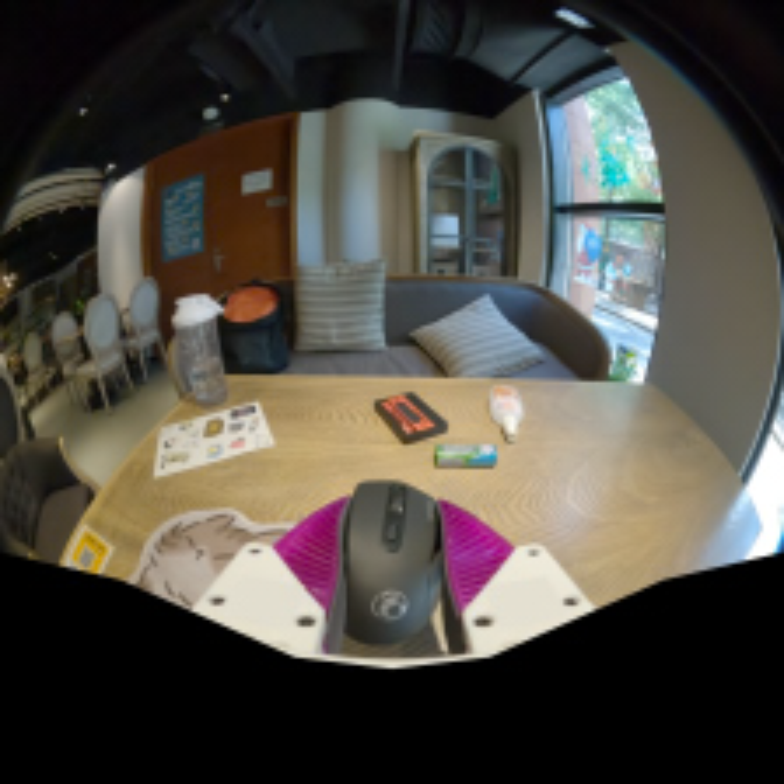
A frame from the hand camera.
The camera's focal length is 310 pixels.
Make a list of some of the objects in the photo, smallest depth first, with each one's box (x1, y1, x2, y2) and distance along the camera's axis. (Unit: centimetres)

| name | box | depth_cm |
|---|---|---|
| green battery | [434, 444, 497, 469] | 40.8 |
| white sticker sheet | [154, 402, 273, 480] | 47.5 |
| black and red cassette | [374, 392, 448, 444] | 49.3 |
| clear water bottle | [172, 294, 228, 406] | 49.4 |
| white plastic bottle | [490, 385, 525, 441] | 51.7 |
| black bag | [217, 280, 290, 374] | 119.2 |
| gray sofa | [273, 276, 609, 382] | 123.8 |
| striped pillow | [410, 294, 546, 378] | 124.1 |
| striped pillow | [294, 259, 385, 350] | 135.0 |
| white chair | [126, 276, 164, 382] | 216.2 |

